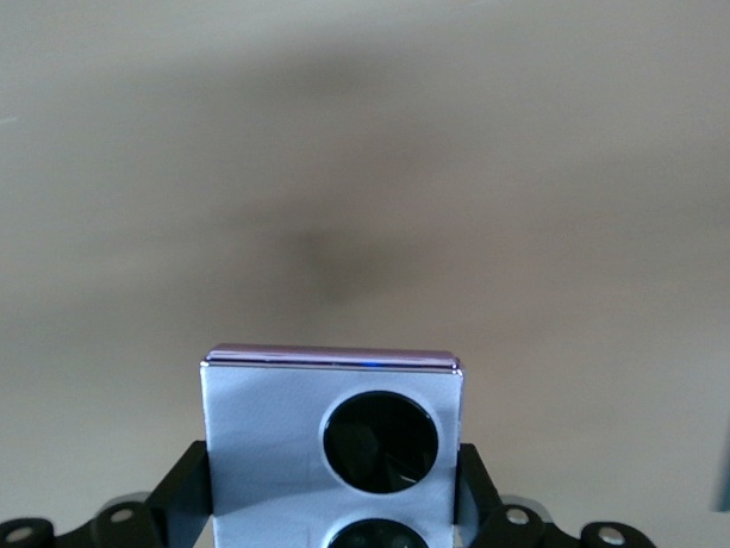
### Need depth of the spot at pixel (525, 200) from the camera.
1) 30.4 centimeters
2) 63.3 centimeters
1

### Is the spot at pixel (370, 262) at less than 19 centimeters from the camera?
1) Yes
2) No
2

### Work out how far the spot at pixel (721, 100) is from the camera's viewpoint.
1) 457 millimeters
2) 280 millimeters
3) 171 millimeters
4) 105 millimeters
2

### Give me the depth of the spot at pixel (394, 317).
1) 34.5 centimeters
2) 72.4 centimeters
1

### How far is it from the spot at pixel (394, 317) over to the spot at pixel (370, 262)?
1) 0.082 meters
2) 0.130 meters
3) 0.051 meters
3

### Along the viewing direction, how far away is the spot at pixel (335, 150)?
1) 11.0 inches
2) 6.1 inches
1

